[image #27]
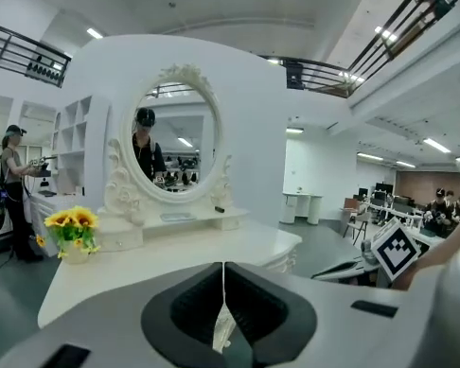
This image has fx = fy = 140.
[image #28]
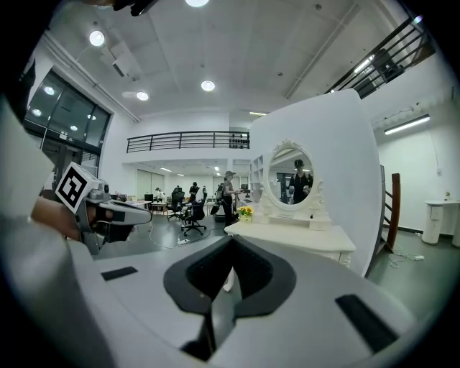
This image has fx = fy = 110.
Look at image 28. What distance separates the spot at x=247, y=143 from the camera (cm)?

470.7 cm

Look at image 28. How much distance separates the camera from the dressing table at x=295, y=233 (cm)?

72.1 cm

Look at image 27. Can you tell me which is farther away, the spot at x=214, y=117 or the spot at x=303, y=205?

the spot at x=303, y=205

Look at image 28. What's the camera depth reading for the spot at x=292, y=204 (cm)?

96.4 cm

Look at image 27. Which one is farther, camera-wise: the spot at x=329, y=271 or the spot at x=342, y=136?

the spot at x=342, y=136

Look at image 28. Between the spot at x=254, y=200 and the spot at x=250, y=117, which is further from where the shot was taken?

the spot at x=250, y=117

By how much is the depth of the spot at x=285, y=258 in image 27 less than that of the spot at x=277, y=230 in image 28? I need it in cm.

27.3 cm

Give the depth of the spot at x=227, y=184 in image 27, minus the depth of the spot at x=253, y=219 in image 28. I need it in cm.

-23.0 cm

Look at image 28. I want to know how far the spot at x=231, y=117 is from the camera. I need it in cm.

520.6 cm

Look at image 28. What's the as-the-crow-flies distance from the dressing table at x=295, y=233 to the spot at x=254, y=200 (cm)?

221.7 cm

